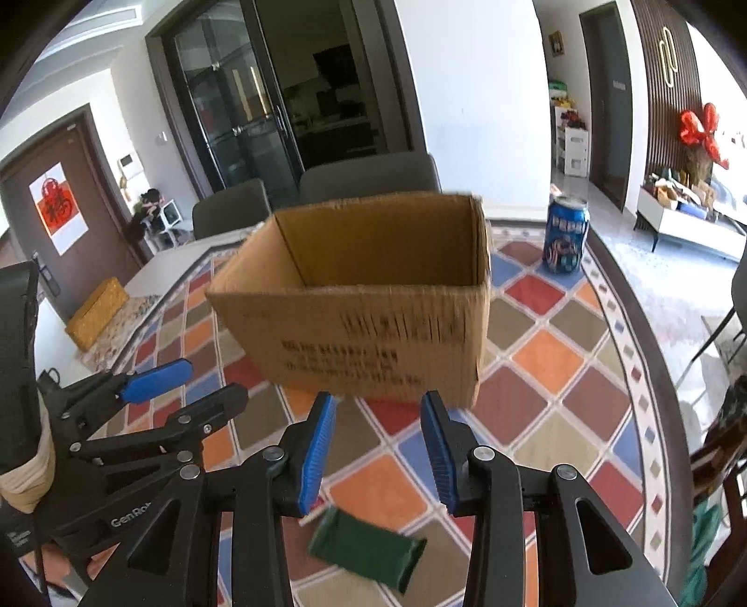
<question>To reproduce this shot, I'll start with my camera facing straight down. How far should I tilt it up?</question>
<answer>approximately 50 degrees</answer>
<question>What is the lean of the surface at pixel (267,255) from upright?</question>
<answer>approximately 0 degrees</answer>
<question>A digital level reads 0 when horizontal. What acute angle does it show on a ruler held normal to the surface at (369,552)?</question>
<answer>approximately 85 degrees</answer>
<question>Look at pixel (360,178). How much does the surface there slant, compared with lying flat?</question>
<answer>approximately 63 degrees</answer>
